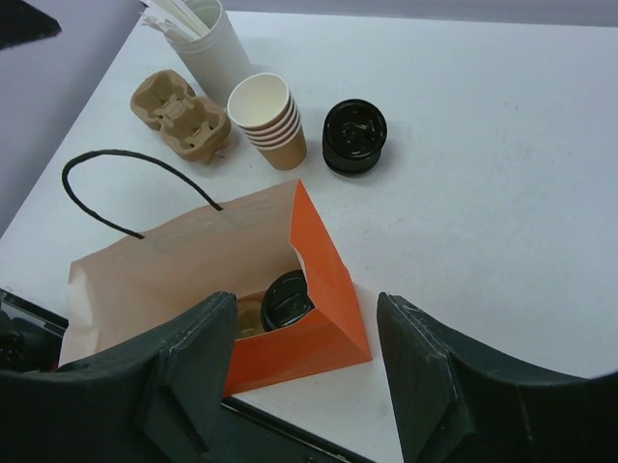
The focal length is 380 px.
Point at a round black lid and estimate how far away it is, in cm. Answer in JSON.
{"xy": [354, 124], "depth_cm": 54.1}
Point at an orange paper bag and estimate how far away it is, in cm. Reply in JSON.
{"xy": [133, 285], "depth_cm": 35.4}
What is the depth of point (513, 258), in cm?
47.9
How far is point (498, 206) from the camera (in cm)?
50.8
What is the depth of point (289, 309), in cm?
39.5
